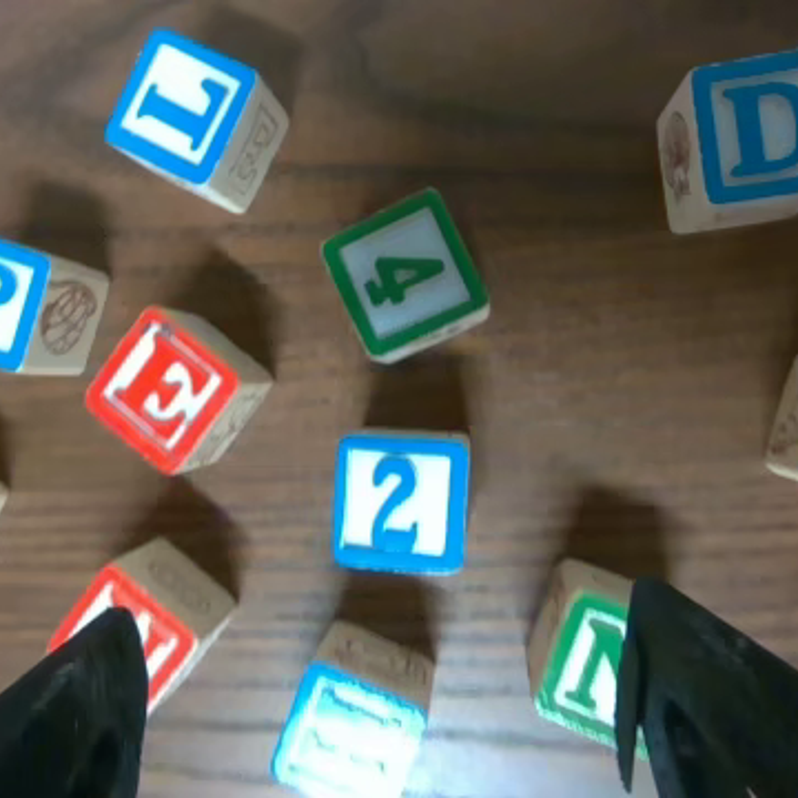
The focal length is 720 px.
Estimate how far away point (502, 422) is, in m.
0.189
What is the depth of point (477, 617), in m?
0.190
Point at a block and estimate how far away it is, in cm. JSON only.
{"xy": [200, 114], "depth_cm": 17.0}
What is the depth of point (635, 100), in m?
0.183
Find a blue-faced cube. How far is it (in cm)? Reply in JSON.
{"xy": [402, 468], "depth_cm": 16.2}
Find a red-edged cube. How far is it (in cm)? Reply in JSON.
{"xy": [180, 386], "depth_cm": 17.1}
